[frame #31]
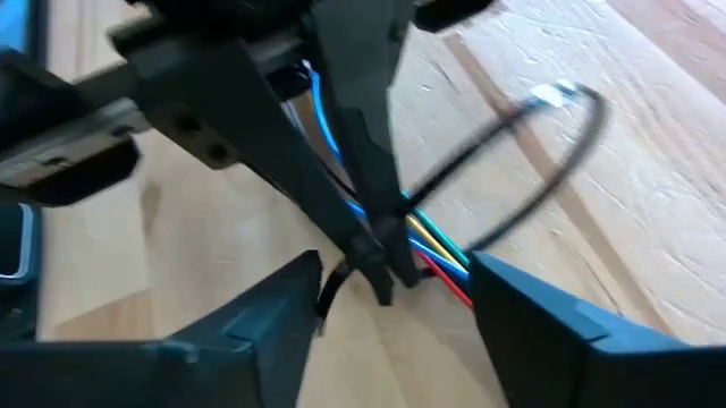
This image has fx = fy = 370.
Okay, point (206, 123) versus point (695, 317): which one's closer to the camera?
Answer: point (206, 123)
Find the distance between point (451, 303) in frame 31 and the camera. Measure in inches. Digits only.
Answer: 5.6
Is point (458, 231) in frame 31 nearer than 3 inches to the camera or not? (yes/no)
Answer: No.
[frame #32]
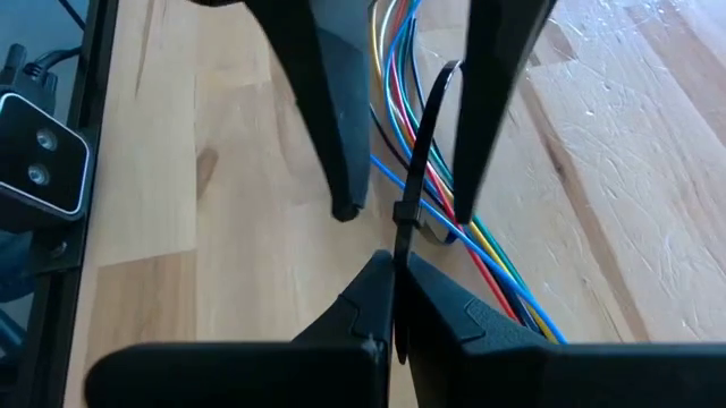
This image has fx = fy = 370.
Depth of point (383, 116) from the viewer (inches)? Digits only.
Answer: 7.8
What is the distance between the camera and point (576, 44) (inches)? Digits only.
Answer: 8.5
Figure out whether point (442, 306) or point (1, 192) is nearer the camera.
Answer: point (442, 306)
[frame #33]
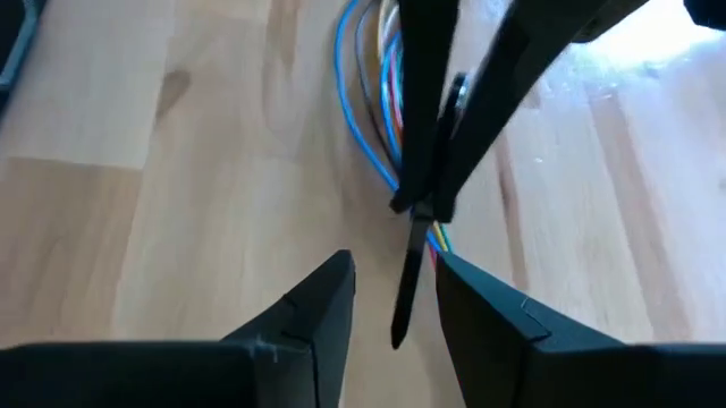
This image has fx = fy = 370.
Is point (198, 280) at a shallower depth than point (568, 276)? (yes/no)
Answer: Yes.
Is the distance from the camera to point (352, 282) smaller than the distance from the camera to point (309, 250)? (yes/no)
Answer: Yes.
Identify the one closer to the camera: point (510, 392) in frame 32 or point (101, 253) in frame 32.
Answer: point (510, 392) in frame 32
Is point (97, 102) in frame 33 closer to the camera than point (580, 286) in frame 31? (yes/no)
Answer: No.
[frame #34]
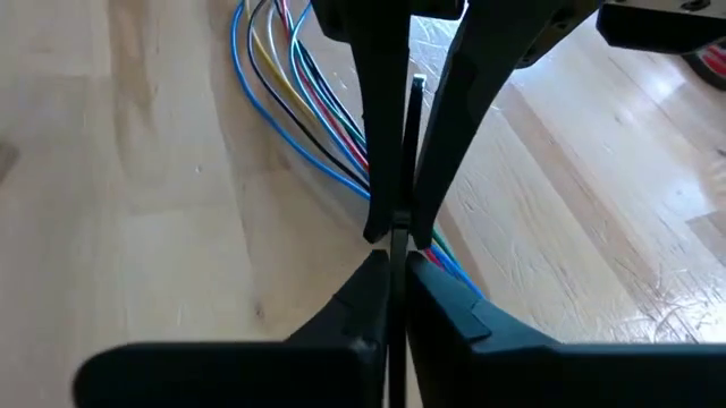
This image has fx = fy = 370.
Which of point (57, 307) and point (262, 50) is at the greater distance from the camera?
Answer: point (262, 50)
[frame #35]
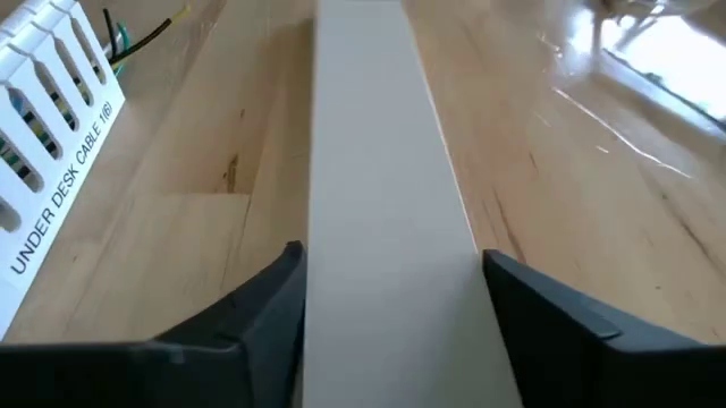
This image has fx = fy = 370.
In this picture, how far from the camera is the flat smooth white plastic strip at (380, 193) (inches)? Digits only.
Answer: 4.6
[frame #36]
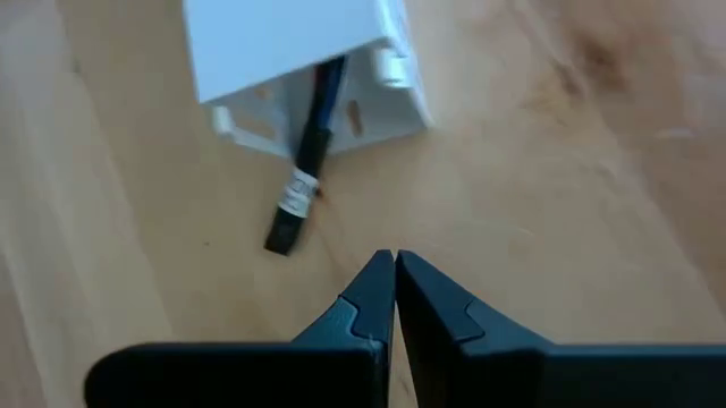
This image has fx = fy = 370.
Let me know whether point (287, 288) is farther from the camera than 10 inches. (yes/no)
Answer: No.
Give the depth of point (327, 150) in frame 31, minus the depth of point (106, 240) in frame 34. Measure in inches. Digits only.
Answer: 1.8
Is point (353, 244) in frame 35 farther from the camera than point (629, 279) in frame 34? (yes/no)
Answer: No.
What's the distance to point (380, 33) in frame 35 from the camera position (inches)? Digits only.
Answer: 7.3
